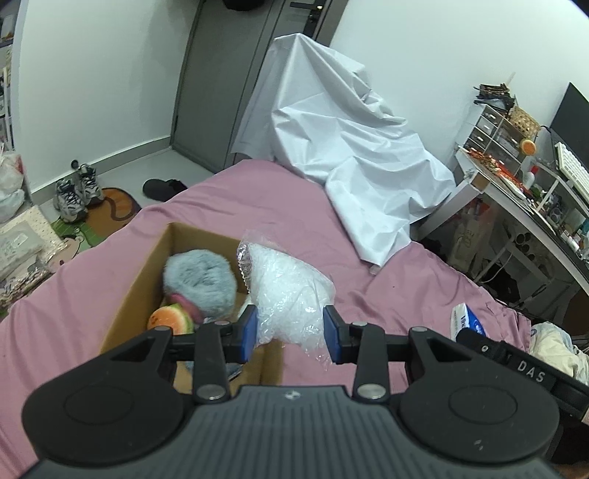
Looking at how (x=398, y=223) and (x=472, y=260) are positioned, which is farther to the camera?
(x=472, y=260)

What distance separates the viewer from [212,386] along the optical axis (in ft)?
0.20

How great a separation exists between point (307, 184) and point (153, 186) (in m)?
0.86

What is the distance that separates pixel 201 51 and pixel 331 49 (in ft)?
2.49

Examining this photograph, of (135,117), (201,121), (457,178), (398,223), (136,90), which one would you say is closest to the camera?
(398,223)

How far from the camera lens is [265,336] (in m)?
0.14

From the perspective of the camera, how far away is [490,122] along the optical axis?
64.0 cm

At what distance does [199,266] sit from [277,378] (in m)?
0.15

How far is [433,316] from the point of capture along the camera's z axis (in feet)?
1.43

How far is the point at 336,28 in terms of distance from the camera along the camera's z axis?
2.700ft

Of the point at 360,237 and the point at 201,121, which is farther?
the point at 201,121

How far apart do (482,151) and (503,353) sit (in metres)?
0.84

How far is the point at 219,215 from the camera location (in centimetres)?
47.5

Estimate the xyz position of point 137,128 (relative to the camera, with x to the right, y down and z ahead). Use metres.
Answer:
(-0.830, -0.632, 1.209)

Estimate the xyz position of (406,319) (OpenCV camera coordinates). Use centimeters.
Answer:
(19.4, 12.4, 42.5)

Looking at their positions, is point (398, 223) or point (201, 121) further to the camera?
point (201, 121)

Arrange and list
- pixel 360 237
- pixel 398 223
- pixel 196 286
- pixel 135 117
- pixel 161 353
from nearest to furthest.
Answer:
pixel 161 353 → pixel 196 286 → pixel 360 237 → pixel 398 223 → pixel 135 117

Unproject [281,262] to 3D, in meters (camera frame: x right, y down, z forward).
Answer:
(-0.007, 0.010, 0.171)

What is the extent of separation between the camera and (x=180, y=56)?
1.13 metres

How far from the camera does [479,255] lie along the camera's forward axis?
837 millimetres

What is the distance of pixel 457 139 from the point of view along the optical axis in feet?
2.63

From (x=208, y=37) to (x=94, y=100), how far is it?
0.65m

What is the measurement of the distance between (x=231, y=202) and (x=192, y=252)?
0.22m
